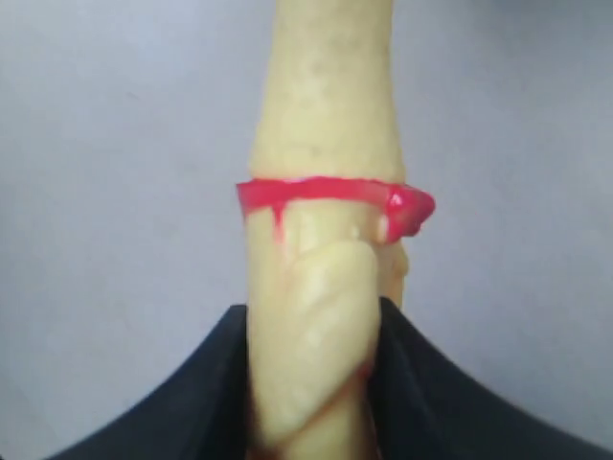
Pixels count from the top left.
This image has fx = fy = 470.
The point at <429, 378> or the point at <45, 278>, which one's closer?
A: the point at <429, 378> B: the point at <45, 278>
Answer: A
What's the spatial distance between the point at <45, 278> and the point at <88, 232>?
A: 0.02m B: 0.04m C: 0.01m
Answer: B
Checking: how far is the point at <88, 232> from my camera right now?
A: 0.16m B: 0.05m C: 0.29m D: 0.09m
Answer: C
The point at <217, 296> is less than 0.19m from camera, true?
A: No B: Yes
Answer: A
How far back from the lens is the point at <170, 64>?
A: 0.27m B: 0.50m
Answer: A
